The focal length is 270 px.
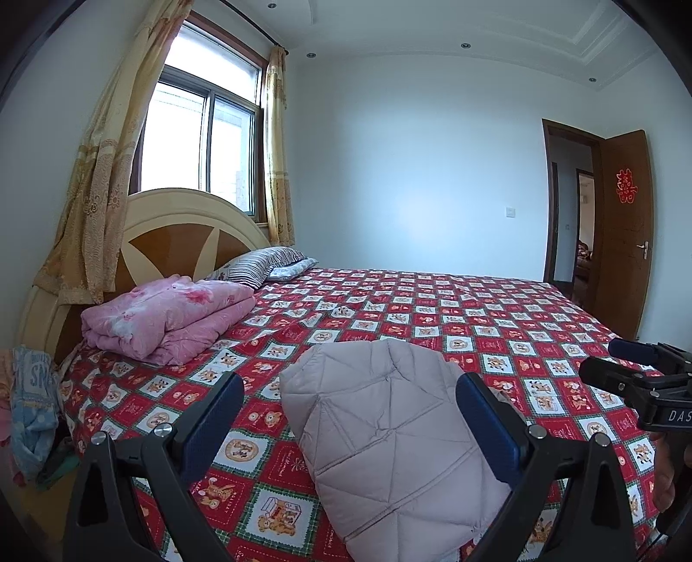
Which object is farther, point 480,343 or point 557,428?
point 480,343

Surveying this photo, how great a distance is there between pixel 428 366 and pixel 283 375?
0.700 feet

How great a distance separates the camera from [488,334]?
2.377ft

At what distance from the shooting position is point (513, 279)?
142.2 centimetres

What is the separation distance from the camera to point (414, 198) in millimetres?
2270

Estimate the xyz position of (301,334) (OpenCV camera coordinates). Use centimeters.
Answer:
(-14.0, 10.6, 77.2)

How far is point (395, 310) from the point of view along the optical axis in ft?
3.17

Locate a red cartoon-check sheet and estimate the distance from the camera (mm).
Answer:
(476, 329), 761 mm

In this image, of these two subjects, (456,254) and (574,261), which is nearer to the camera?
(456,254)

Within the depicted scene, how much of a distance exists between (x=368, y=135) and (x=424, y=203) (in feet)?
2.78

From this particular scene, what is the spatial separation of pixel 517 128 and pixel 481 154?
1.785ft

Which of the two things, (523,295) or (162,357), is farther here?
(523,295)

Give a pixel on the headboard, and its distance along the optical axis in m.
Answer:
(186,234), 1.158 m

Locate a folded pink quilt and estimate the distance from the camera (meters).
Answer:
(169, 320), 0.580 meters

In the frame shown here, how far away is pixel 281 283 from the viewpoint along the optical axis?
137.5 cm

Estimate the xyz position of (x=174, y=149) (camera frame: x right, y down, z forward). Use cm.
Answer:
(-100.6, -86.0, 110.9)

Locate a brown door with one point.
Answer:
(623,234)

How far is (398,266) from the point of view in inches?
97.58

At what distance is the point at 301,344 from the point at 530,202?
2466 mm

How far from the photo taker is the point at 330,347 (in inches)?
15.31

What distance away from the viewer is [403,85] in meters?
1.93
